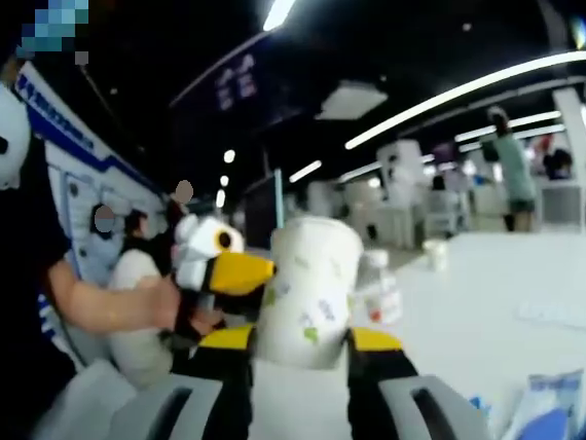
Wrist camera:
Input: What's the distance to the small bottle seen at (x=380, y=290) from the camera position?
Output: Approx. 29.9 centimeters.
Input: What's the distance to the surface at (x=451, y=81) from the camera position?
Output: Approx. 237.3 centimeters.
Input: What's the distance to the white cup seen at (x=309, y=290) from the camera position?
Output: Approx. 10.6 centimeters.
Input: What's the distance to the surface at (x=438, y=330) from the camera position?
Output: Approx. 29.7 centimeters.
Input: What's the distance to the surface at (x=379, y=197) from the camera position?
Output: Approx. 435.0 centimeters.
